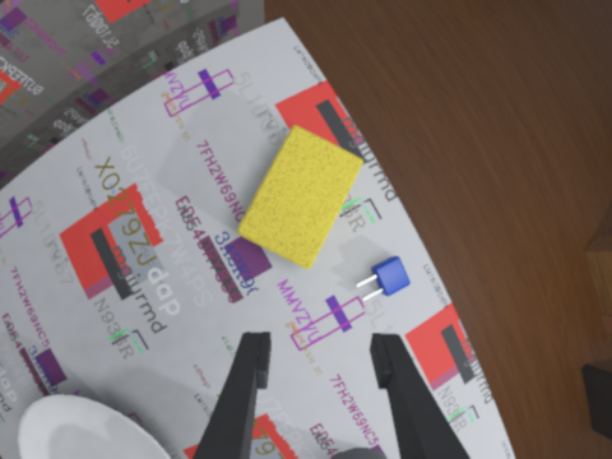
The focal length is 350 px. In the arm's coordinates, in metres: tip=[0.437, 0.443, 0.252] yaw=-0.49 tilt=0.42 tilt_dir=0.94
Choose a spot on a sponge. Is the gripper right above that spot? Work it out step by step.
Sponge: pixel (300, 196)
Where the gripper would land: (289, 277)
Offset right in the picture: about 0.005 m
Offset up in the picture: about 0.063 m
Picture right, in the arm's axes = (cos(yaw), sin(yaw)) = (cos(-0.49), sin(-0.49)) = (0.882, -0.471)
Picture up, in the arm's axes = (-sin(yaw), cos(yaw)) = (0.471, 0.882)
Move = offset right * picture right + offset up * picture up = 0.005 * (0.882, -0.471) + 0.063 * (0.471, 0.882) = (0.034, 0.053) m
New position = tip + move = (0.437, 0.443) + (0.034, 0.053) = (0.471, 0.496) m
Distance to move = sqrt(0.034^2 + 0.053^2) = 0.063 m
Lined up (within 0.02 m)? 0.063 >= 0.02, so no
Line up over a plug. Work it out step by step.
Plug: pixel (388, 277)
Where the gripper would land: (289, 277)
Offset right in the picture: about 0.080 m
Offset up in the picture: about 0.002 m
Picture right, in the arm's axes = (cos(yaw), sin(yaw)) = (cos(-0.49), sin(-0.49)) = (0.882, -0.471)
Picture up, in the arm's axes = (-sin(yaw), cos(yaw)) = (0.471, 0.882)
Move = offset right * picture right + offset up * picture up = 0.080 * (0.882, -0.471) + 0.002 * (0.471, 0.882) = (0.072, -0.036) m
New position = tip + move = (0.437, 0.443) + (0.072, -0.036) = (0.509, 0.407) m
Distance to move = sqrt(0.072^2 + (-0.036)^2) = 0.080 m
Already lined up (within 0.02 m)? 0.080 >= 0.02, so no
